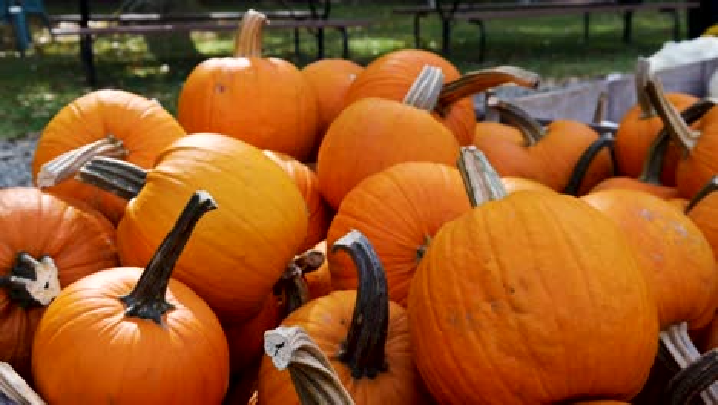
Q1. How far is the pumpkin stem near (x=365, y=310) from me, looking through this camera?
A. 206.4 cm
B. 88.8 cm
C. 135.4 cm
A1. C

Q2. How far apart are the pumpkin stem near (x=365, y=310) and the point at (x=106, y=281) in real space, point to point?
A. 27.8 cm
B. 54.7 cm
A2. A

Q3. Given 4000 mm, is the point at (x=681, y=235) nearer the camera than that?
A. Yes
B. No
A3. A

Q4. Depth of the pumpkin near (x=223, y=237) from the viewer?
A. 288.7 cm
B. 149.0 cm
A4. B

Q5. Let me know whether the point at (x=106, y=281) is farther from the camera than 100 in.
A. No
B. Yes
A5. A

